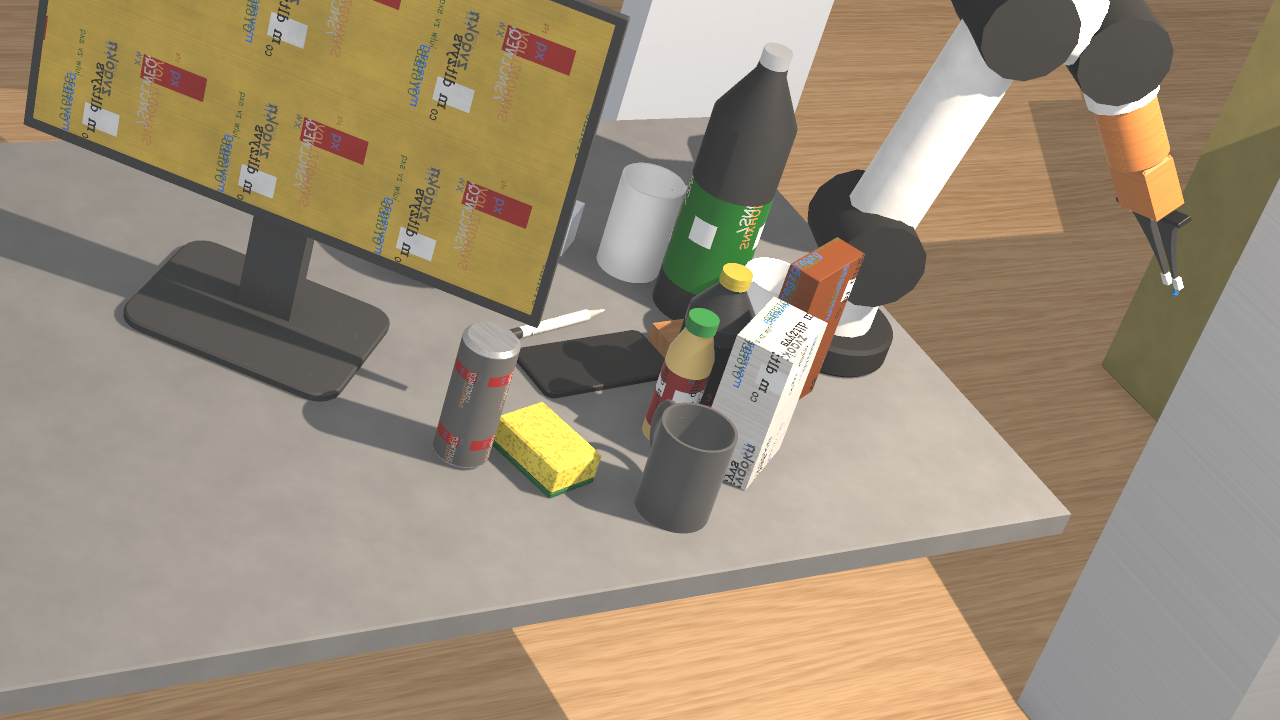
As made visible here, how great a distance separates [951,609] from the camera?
321.9cm

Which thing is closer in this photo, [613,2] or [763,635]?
[763,635]

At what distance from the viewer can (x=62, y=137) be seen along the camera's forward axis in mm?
2090

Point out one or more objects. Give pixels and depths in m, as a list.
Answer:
- bottle [730,183]: 2.236 m

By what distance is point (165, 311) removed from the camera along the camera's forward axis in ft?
6.878

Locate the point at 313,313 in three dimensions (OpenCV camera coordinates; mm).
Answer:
(-315, -45, 2157)

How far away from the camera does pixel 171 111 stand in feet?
6.697

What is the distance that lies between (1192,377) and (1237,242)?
2.991 ft

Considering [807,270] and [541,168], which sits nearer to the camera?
[541,168]

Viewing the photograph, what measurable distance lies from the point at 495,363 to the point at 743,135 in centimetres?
39.9

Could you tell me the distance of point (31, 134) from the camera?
357.9cm

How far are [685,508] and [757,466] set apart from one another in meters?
0.124

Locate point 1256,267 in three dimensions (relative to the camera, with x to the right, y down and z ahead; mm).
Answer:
(731, -110, 2648)

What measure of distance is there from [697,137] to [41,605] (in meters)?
1.158

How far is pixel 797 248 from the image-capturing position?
2.525 metres

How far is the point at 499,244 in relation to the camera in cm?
201.4

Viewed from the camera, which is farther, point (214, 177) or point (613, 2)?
point (613, 2)

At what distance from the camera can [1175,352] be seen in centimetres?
373.0
